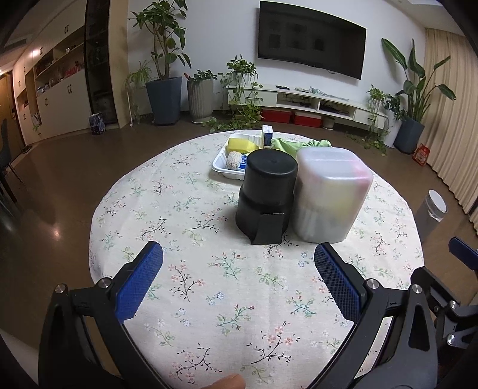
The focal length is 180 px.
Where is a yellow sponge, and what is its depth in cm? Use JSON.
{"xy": [243, 146], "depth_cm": 40.3}
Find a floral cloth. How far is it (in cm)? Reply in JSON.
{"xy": [226, 305], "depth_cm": 19.1}
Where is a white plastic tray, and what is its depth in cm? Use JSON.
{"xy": [221, 165], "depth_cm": 38.7}
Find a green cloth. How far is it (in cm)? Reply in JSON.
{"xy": [291, 147], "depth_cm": 37.9}
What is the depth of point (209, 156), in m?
0.452
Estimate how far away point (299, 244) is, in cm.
26.3
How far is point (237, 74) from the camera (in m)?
1.587
